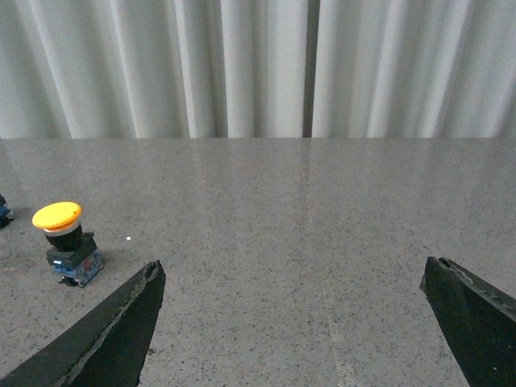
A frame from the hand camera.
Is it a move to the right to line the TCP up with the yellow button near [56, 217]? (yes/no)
no
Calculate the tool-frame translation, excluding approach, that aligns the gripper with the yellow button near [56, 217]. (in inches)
left 7.5 in and down 3.5 in
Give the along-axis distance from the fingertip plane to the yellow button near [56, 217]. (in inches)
6.4 in
